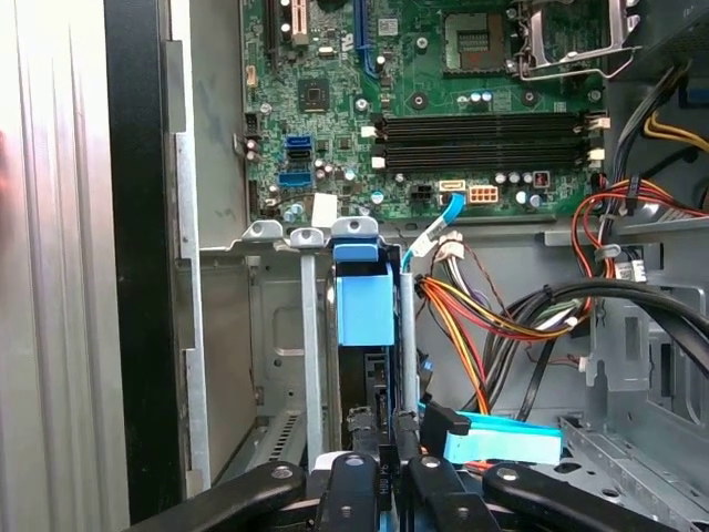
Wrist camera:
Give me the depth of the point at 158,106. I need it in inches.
5.8 inches
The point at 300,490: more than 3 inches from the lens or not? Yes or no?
Yes
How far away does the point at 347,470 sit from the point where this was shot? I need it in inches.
4.4 inches
